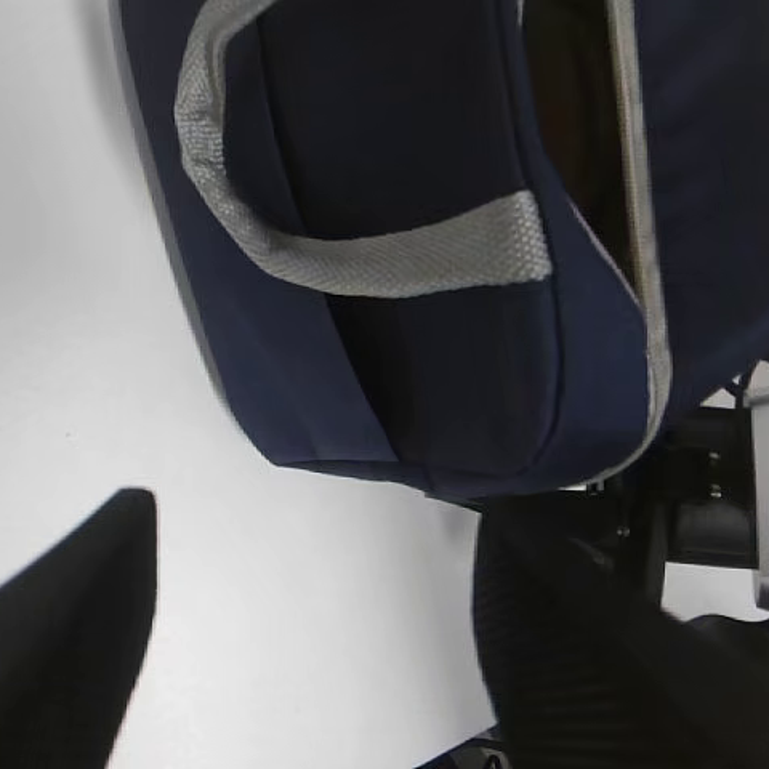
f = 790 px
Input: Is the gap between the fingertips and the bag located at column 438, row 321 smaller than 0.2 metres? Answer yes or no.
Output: yes
